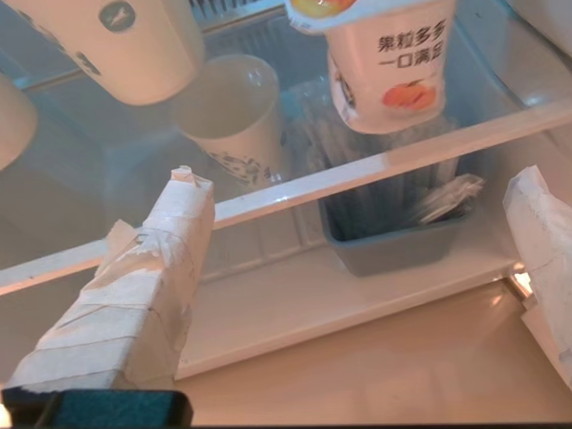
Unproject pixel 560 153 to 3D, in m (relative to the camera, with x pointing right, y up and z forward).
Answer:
(0.118, 0.026, 0.166)

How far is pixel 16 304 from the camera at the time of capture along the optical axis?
26.7cm

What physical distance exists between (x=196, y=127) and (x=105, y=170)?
0.15 meters

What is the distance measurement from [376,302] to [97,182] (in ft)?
0.84

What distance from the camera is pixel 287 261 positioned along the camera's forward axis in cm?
31.2

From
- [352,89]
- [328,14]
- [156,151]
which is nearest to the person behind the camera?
[328,14]

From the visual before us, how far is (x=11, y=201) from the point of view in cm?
27.8

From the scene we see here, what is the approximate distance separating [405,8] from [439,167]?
0.10m

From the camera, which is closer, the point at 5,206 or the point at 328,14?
the point at 328,14

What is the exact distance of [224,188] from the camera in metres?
0.36

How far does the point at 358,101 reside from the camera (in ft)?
0.47

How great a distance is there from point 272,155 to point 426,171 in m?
0.13

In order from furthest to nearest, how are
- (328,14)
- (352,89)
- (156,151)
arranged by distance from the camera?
(156,151) > (352,89) > (328,14)

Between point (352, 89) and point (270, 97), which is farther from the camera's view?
point (270, 97)

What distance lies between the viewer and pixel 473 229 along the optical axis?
0.28 m

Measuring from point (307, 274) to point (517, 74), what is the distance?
0.19 m

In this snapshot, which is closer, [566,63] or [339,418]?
[566,63]

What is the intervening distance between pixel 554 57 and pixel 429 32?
2.71 inches

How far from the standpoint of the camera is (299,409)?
31.0 centimetres

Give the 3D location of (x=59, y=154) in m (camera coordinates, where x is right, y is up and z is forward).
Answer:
(-0.172, 0.046, 0.333)

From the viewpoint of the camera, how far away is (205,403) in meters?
0.33

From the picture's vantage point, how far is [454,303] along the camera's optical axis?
1.018 feet

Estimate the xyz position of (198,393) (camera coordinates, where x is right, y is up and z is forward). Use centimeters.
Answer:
(-6.9, -14.3, 33.6)
